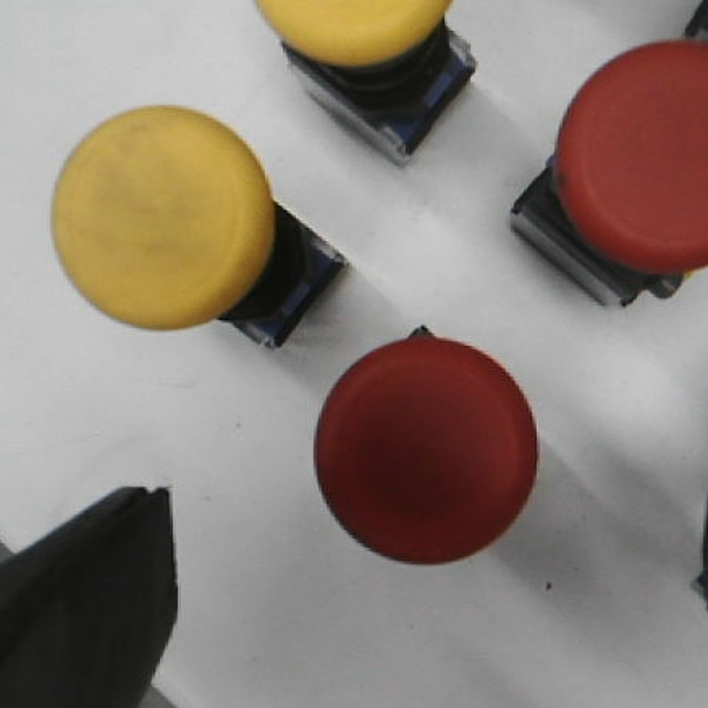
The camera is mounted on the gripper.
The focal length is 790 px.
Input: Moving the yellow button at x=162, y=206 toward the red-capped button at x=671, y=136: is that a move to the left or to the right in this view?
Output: right
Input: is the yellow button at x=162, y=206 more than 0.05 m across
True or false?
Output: false
